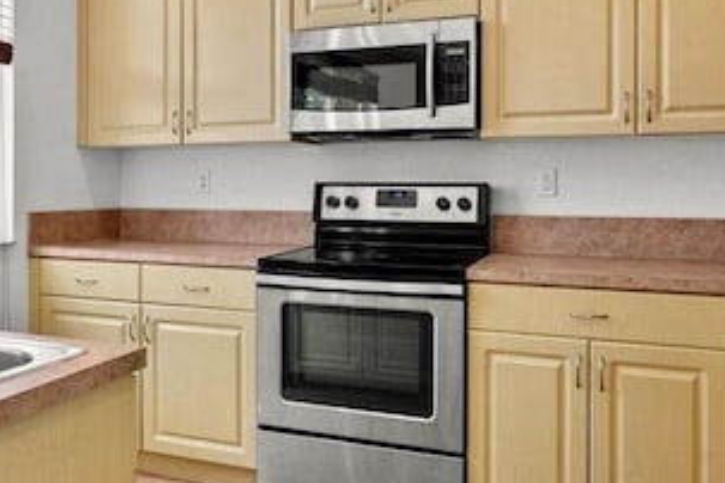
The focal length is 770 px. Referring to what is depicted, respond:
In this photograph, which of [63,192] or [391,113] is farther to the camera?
[63,192]

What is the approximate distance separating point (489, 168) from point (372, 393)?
3.25 ft

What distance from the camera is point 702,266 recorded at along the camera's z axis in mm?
2571

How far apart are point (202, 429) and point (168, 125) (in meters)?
1.22

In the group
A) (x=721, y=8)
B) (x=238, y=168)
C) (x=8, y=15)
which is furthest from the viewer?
(x=238, y=168)

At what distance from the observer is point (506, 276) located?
95.8 inches

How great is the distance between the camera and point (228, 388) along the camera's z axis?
280 cm

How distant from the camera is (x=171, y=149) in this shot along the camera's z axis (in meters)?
3.51

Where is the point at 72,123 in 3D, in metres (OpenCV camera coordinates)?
(-1.27, -0.52, 3.27)

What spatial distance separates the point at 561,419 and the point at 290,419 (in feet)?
2.93

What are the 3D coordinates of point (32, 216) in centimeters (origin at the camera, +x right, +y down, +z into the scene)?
(-135, -10, 306)

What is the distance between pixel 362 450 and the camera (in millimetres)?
2587

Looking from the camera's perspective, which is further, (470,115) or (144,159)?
(144,159)

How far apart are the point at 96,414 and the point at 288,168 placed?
7.07ft

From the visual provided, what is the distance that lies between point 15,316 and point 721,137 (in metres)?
2.72

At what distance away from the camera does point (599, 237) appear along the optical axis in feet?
9.37

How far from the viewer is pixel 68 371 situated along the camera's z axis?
45.6 inches

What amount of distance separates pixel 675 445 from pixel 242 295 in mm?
1456

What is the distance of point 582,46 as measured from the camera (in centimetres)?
255

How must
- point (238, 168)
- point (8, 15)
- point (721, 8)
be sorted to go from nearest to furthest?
point (721, 8) → point (8, 15) → point (238, 168)

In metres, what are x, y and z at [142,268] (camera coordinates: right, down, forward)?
(-0.84, 0.10, 2.90)

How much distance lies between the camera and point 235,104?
3.01m

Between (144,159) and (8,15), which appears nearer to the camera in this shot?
(8,15)
